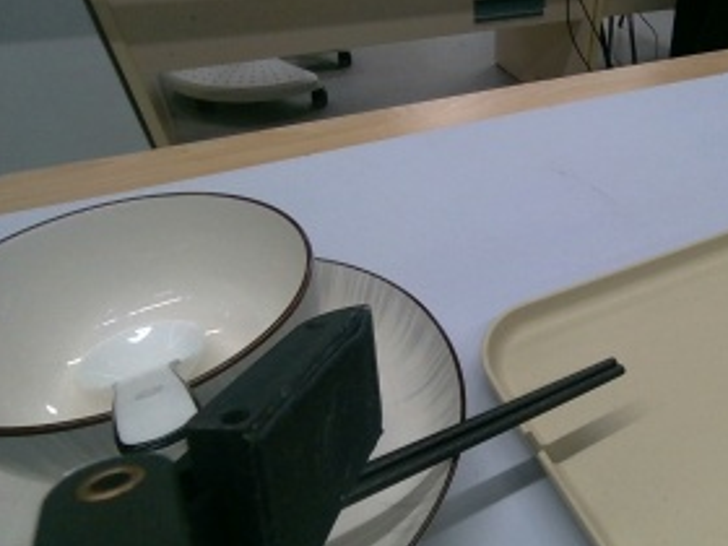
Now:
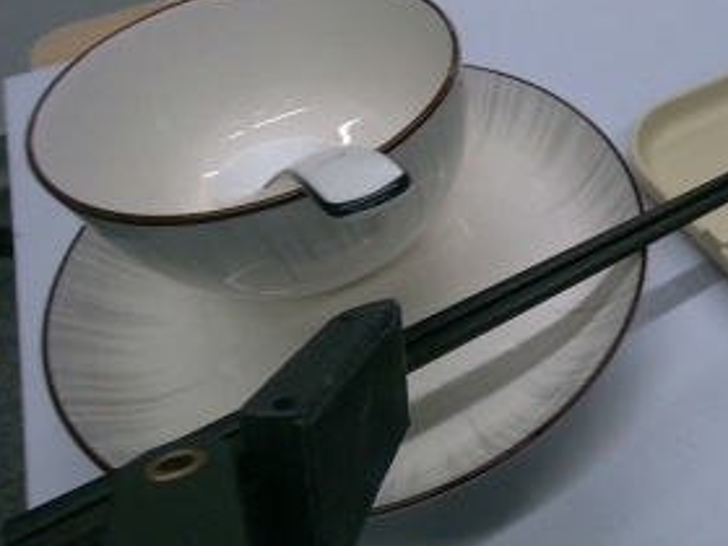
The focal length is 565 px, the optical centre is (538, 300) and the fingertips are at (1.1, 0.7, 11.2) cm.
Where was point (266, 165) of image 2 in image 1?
[136, 349]
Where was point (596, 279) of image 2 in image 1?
[425, 475]
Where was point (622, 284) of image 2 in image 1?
[433, 487]
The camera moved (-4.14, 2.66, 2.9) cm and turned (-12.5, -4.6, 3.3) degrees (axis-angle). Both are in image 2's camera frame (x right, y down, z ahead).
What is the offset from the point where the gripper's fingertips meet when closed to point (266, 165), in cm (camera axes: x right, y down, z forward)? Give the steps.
Same point in image 1: (136, 349)
Lens distortion: small
With the camera's turn undone = (136, 349) rotated by (12.5, 4.6, -3.3) degrees = (200, 247)
Parallax in y = 247 - 165 = 82 px
Pixels from centre = 247 - 300 = -53 px
Depth = (focal length * move down - pixels from centre * move ahead) / parallax = (565 * 2.66 - (-53) * 2.9) / 82 = (1502.9 - (-153.7)) / 82 = 1656.6 / 82 = 20.2 cm
Right of the camera ~ -9.8 cm
Down from the camera ~ -4.9 cm
From the fingertips = (right, down, depth) - fingertips = (-9.8, -4.9, 20.2) - (1.1, 0.7, 11.2) = (-10.9, -5.6, 9.0) cm
Between the fingers? no
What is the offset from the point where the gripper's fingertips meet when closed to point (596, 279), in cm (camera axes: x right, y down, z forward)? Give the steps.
Same point in image 1: (425, 475)
Lens distortion: small
With the camera's turn undone = (425, 475) rotated by (12.5, 4.6, -3.3) degrees = (482, 350)
Parallax in x = 482 - 596 = -114 px
Pixels from centre = 482 - 538 = -56 px
Depth = (focal length * move right - pixels from centre * move ahead) / parallax = (565 * (-4.14) - (-56) * 2.9) / (-114) = (-2339.1 - (-162.4)) / (-114) = -2176.7 / (-114) = 19.1 cm
Right of the camera = (x - centre x) * depth / focal length = (596 - 538) * 19.1 / 565 = 2.0 cm
Down from the camera = (y - centre y) * depth / focal length = (279 - 300) * 19.1 / 565 = -0.7 cm
From the fingertips = (right, down, depth) - fingertips = (2.0, -0.7, 19.1) - (1.1, 0.7, 11.2) = (0.9, -1.4, 7.9) cm
Between the fingers? no
